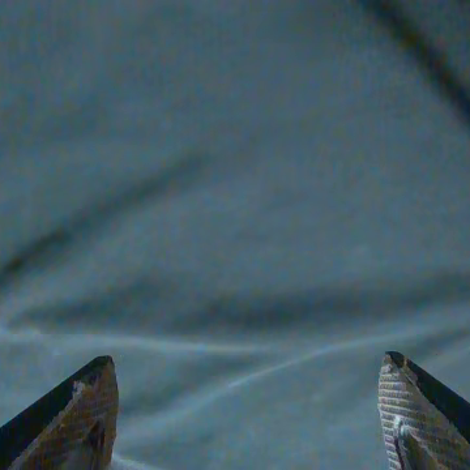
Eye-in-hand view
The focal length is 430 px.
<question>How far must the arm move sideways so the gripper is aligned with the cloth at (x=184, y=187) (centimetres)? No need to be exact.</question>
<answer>3 centimetres to the left</answer>
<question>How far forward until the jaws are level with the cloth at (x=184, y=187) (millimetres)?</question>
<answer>122 millimetres</answer>
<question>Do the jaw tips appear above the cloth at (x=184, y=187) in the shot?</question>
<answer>no</answer>
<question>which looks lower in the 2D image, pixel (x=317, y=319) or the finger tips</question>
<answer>the finger tips</answer>
